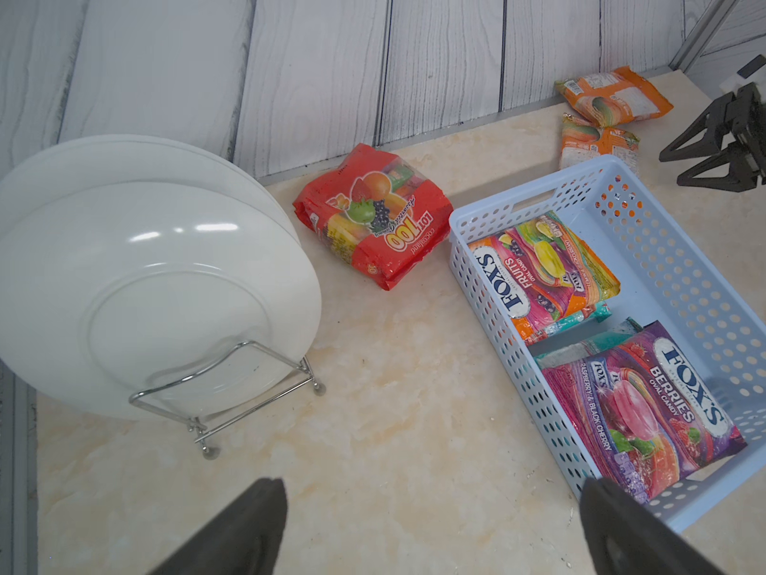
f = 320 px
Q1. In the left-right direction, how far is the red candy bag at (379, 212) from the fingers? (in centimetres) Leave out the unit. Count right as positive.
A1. -5.3

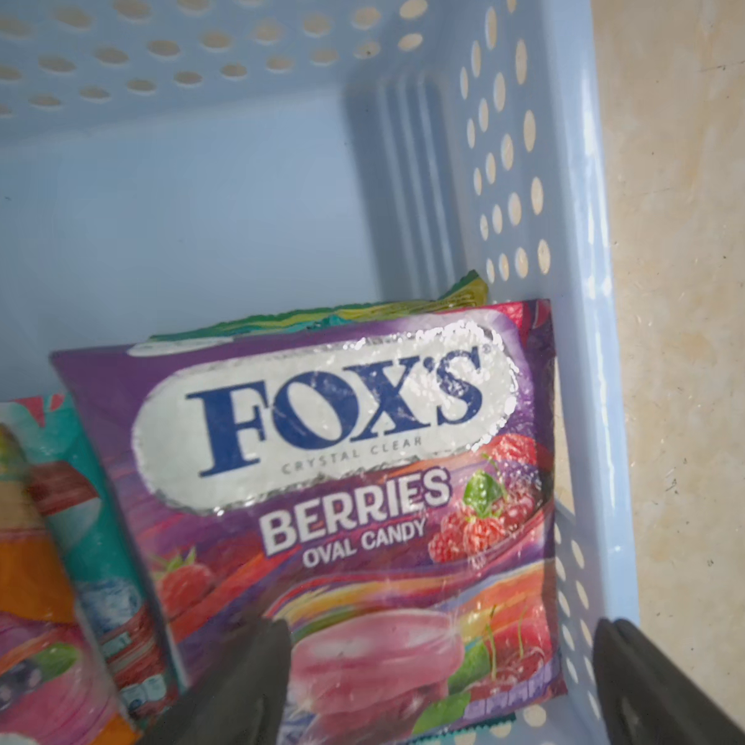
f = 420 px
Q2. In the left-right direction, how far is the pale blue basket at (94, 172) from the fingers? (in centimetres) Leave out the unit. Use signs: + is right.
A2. -12.0

